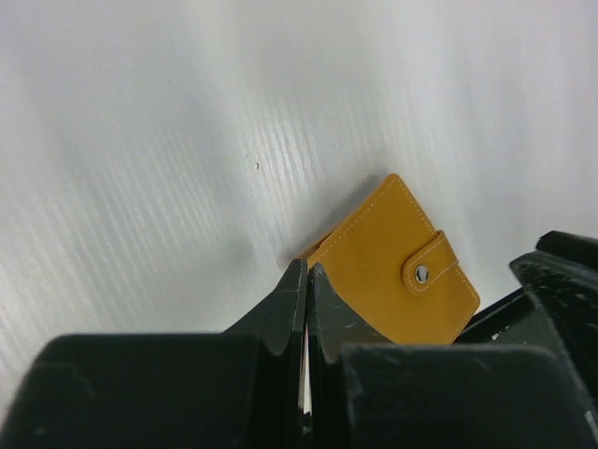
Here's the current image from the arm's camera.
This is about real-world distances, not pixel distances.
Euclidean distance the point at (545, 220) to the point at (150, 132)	26.4cm.
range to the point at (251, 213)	17.5cm.
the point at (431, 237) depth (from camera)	20.3cm.
